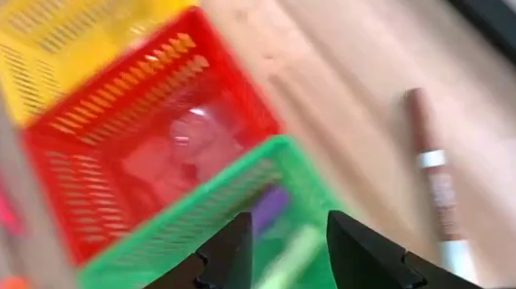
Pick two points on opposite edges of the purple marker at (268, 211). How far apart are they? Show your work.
Actual size ≈ 1.7 cm
Edge pixels: (258, 202), (276, 218)
Apparent size = sqrt((276 - 258)^2 + (218 - 202)^2) = 24 px
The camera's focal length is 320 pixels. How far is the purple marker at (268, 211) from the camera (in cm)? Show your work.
Distance from the camera = focal length * actual size / apparent size = 320 * 1.7 / 24 = 22.7 cm
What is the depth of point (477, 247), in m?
0.200
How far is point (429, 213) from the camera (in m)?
0.209
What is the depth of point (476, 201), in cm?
20.5
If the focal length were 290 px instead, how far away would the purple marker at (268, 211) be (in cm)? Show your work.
Distance from the camera = focal length * actual size / apparent size = 290 * 1.7 / 24 = 20.5 cm
